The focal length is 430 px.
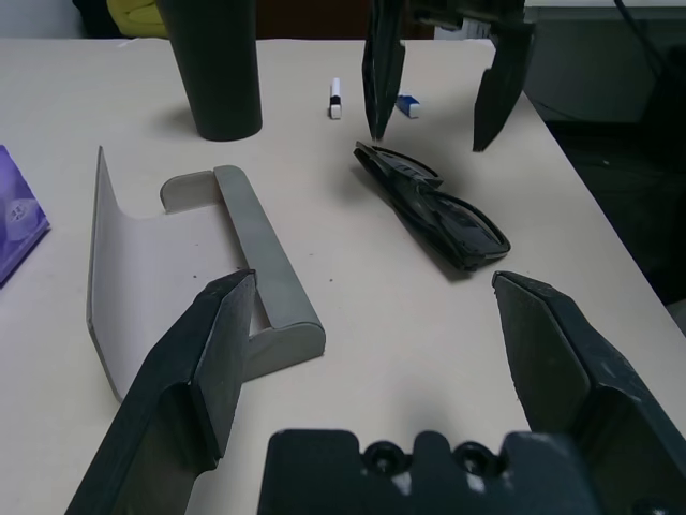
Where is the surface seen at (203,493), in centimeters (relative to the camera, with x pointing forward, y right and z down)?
(14.3, -4.8, 8.1)

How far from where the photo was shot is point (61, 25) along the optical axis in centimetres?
180.3

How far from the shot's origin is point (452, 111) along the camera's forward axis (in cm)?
41.2

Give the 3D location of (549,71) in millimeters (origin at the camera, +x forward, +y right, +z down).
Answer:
(1874, 917, -828)

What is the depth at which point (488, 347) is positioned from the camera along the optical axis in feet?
0.61

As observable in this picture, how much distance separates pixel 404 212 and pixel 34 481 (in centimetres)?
21.8

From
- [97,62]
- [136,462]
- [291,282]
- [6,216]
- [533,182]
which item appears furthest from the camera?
[97,62]

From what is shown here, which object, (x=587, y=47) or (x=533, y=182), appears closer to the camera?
(x=533, y=182)

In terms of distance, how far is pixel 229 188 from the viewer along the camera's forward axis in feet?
0.83

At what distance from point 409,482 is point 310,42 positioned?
70.4 cm

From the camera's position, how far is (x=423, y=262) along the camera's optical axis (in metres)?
0.23

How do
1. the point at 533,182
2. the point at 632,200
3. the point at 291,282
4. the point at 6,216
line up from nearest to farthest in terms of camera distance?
1. the point at 291,282
2. the point at 6,216
3. the point at 533,182
4. the point at 632,200

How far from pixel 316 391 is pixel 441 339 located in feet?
0.20

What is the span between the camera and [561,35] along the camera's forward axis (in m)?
1.77

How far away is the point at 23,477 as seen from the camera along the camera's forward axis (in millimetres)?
148

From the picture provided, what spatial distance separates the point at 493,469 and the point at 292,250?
198 mm

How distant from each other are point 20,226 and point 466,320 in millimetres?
253

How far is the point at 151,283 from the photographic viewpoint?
22.7 cm

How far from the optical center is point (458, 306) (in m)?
0.21

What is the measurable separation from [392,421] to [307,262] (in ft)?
0.34

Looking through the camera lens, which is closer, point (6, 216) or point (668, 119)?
point (6, 216)

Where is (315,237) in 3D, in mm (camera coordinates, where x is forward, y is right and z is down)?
(255, -17, -12)

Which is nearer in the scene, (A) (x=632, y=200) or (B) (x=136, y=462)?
(B) (x=136, y=462)
